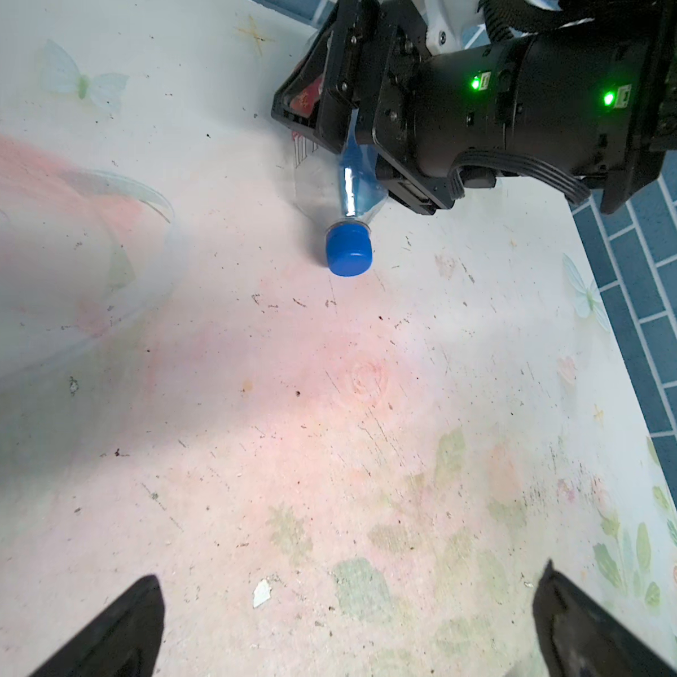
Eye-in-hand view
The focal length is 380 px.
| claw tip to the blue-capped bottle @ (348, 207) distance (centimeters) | 23.8 |
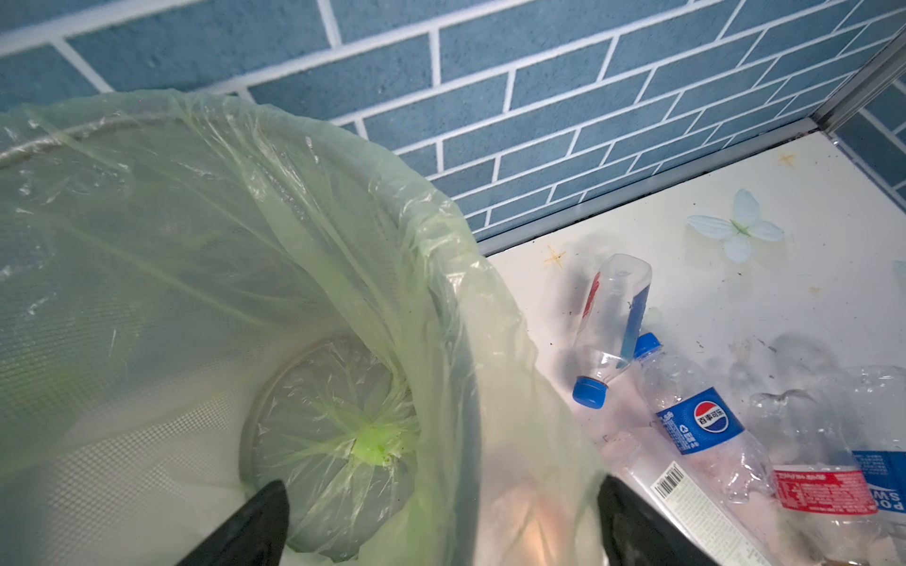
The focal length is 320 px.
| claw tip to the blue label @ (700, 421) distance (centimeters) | 32.5 |
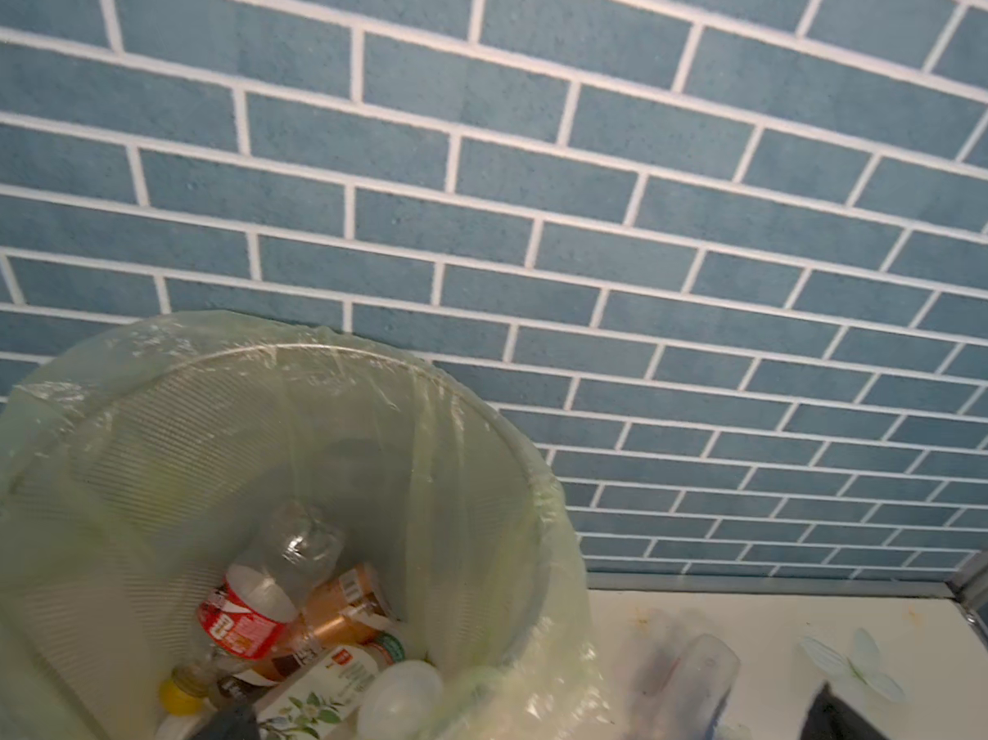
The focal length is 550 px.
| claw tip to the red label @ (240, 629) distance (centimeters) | 38.2 |
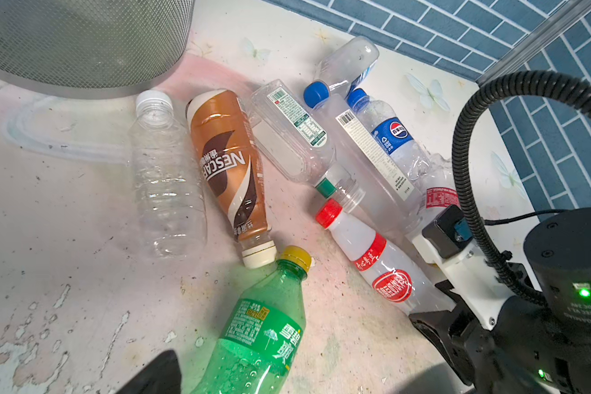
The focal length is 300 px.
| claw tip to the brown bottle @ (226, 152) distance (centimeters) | 22.8 |
